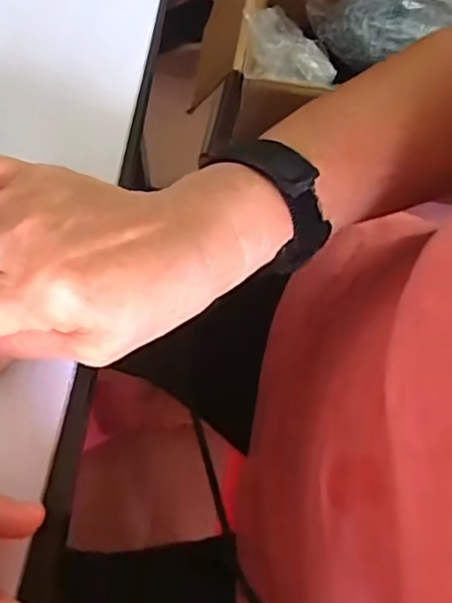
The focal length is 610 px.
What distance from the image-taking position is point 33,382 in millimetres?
285

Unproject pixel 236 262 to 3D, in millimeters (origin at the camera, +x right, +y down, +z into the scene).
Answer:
(3, -18, 274)

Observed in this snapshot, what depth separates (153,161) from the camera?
1348 millimetres

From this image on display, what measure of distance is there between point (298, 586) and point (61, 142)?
0.255 meters

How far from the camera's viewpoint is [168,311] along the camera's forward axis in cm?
26.1

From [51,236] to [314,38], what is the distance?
52.7 cm

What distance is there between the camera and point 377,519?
29.0 centimetres

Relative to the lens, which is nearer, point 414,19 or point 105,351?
point 105,351

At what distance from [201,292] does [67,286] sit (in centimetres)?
6.4

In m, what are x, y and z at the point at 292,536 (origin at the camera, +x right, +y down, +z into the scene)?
(0.029, 0.114, 0.361)

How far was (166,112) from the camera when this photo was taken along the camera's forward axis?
128.7 centimetres

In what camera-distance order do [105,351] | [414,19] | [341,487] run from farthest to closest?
[414,19], [341,487], [105,351]

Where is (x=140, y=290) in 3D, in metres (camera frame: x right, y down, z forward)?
(-0.034, -0.005, 0.245)

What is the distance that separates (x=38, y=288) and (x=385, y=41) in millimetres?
539

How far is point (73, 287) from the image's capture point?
0.226 m

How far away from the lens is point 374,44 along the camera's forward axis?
0.633 metres

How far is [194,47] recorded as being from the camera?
1.254m

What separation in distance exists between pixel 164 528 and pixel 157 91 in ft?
2.679

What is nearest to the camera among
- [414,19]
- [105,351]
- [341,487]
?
[105,351]

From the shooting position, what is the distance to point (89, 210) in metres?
0.247

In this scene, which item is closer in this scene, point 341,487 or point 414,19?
point 341,487

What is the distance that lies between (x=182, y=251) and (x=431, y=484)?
0.400ft
